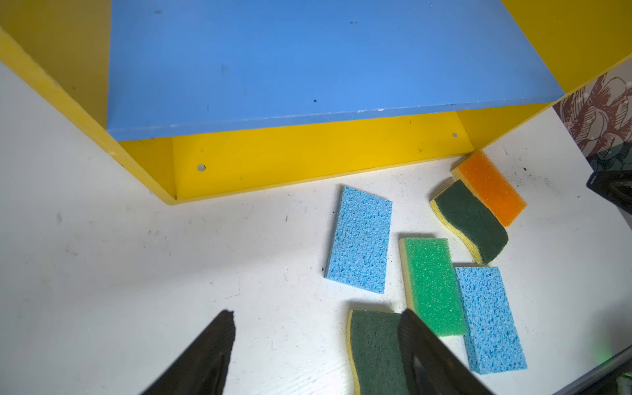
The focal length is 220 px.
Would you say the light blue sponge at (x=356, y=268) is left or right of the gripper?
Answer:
Right.
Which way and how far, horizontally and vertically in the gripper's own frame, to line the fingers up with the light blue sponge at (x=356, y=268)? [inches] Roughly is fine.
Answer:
Right 2 inches; down 5 inches.
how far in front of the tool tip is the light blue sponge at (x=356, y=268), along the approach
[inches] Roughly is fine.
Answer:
Around 6 inches.
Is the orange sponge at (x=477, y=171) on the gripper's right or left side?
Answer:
Right.
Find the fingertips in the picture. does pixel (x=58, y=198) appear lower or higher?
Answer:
Higher.
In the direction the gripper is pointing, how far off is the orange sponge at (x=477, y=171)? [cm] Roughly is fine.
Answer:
Around 29 centimeters.
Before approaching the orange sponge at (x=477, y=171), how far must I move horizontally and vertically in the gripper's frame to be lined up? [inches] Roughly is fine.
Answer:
Right 11 inches; down 2 inches.
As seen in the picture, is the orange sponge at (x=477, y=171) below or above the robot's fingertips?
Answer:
Above.
